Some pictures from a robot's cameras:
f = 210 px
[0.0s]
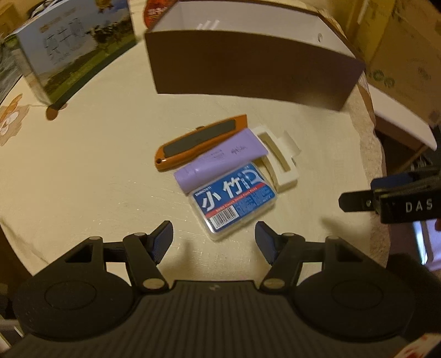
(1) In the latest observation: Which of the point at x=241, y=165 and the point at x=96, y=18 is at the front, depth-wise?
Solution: the point at x=241, y=165
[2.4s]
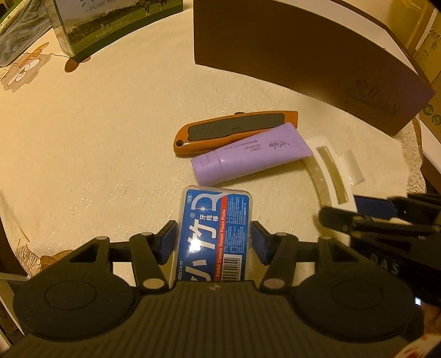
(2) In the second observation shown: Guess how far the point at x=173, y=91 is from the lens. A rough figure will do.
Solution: approx. 24 centimeters
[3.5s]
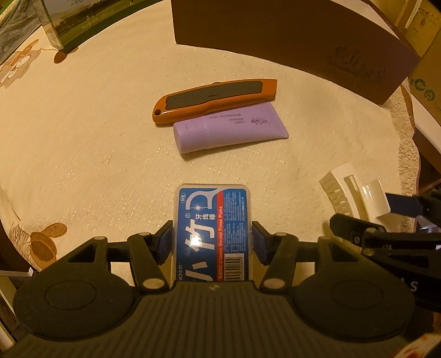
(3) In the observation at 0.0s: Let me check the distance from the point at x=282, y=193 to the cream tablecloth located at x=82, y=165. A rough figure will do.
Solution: approx. 28 centimeters
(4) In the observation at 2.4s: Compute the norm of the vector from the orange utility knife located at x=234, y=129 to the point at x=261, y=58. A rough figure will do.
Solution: approx. 11 centimeters
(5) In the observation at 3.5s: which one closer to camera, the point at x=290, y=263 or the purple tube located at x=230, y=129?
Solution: the point at x=290, y=263
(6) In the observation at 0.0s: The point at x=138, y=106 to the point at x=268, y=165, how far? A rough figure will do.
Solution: approx. 23 centimeters
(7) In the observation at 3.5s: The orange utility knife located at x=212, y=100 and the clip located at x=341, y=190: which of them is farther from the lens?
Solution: the orange utility knife
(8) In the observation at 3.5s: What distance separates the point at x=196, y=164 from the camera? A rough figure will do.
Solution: approx. 19 centimeters
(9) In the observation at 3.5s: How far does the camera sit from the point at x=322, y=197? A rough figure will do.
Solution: approx. 18 centimeters
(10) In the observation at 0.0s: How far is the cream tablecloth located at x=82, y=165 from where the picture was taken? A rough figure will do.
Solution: approx. 26 centimeters
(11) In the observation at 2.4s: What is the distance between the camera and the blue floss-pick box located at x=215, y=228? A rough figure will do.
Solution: approx. 13 centimeters
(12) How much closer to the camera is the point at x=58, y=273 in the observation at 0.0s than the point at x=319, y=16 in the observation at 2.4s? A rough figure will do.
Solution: 9 centimeters
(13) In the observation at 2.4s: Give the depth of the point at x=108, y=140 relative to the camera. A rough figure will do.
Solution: approx. 21 centimeters
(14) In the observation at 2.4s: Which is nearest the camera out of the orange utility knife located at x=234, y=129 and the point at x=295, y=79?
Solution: the orange utility knife located at x=234, y=129
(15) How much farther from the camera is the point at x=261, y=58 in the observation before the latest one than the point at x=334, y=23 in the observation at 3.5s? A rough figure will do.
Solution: 7 centimeters
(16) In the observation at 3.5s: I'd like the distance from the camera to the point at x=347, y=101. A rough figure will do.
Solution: approx. 23 centimeters
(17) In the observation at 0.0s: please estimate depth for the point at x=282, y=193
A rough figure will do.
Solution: approx. 24 centimeters
